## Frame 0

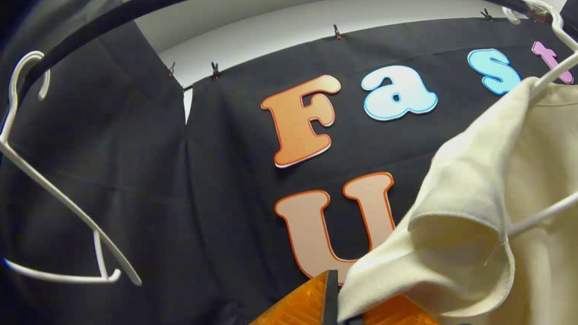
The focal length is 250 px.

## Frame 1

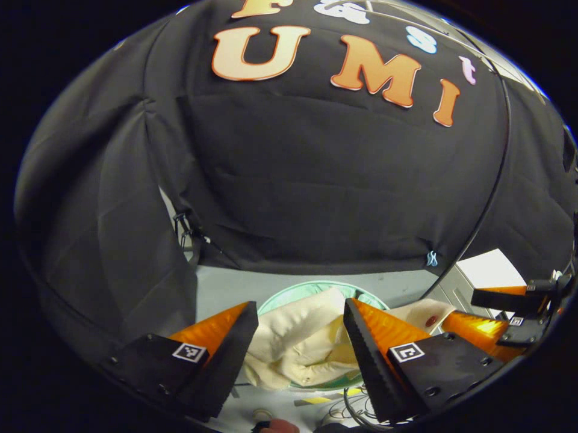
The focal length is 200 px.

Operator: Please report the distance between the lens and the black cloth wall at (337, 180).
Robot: It's about 0.678 meters away.
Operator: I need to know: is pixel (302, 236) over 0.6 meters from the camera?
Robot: Yes.
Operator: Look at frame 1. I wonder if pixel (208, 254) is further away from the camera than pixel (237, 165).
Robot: Yes.
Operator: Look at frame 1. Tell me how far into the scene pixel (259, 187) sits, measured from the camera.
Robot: The depth is 0.701 meters.
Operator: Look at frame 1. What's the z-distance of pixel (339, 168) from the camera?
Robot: Somewhere near 0.647 meters.
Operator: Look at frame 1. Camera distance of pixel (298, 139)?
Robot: It's about 0.588 meters away.
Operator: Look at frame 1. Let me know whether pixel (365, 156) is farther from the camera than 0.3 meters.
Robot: Yes.
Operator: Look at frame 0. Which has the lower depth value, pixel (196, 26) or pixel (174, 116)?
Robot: Pixel (174, 116) is closer.
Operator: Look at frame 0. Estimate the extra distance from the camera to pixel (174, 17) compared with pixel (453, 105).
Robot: Approximately 1.032 meters.
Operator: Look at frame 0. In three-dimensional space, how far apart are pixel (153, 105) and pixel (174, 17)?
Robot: It's about 1.561 meters.
